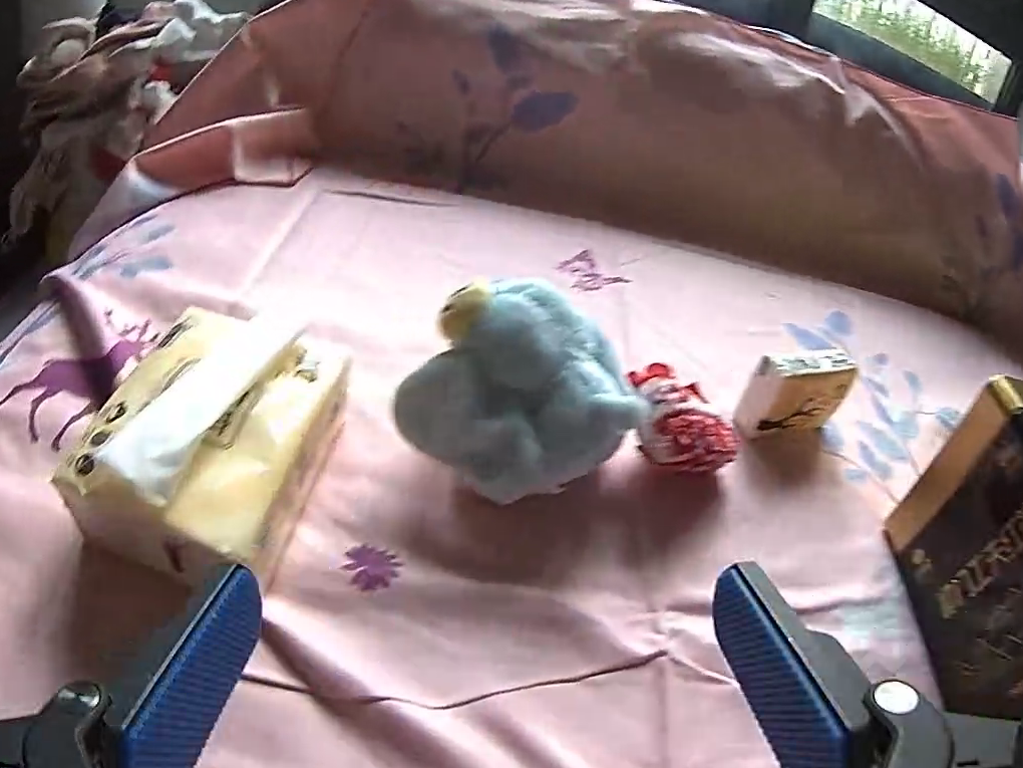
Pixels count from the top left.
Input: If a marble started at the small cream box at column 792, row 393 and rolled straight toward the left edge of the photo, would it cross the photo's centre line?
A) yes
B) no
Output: A
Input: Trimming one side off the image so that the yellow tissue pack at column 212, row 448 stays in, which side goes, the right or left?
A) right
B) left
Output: A
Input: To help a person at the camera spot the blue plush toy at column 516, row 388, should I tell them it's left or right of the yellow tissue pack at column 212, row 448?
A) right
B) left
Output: A
